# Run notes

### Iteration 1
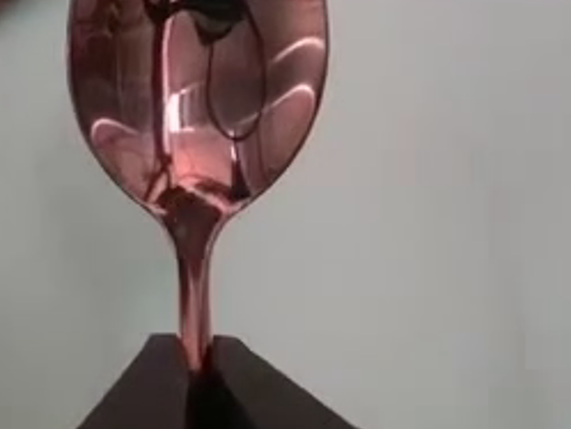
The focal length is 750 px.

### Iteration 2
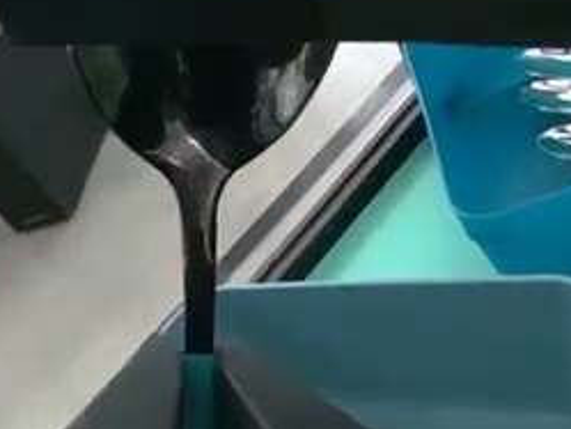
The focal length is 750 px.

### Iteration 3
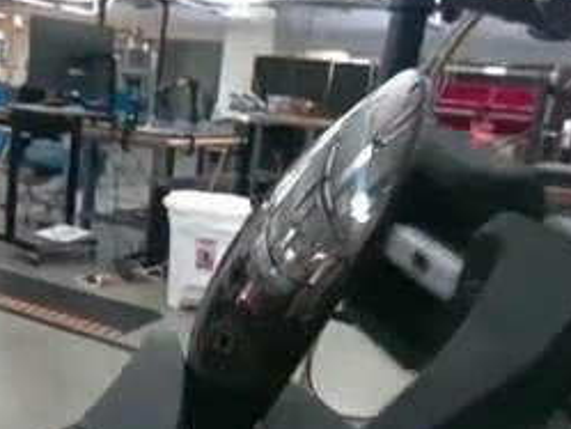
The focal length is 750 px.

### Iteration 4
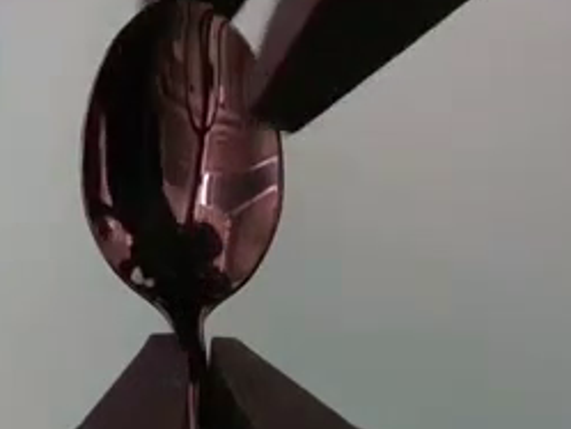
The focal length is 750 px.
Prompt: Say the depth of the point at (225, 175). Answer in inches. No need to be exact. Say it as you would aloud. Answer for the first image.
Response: Four inches

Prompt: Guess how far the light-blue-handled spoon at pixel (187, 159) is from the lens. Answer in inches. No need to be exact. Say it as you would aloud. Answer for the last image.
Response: Four inches

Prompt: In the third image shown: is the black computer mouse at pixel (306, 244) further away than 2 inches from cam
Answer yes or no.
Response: Yes

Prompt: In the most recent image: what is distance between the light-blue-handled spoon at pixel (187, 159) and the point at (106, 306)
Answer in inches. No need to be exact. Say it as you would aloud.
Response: Five inches

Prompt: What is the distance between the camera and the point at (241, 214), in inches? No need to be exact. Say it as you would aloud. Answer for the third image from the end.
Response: Eighty-one inches

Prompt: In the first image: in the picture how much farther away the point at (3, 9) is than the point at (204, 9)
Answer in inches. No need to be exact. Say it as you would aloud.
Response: Three inches

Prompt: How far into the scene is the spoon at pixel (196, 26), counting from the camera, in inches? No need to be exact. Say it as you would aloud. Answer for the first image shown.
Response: Four inches

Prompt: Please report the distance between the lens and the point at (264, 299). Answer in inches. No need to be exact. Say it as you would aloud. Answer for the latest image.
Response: Nine inches

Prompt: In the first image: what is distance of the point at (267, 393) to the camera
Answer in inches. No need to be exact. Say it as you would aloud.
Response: Three inches

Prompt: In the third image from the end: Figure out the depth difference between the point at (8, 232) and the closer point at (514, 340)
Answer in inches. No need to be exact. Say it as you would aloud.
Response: Ninety inches

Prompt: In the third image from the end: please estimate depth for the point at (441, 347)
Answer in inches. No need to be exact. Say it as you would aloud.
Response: Thirteen inches

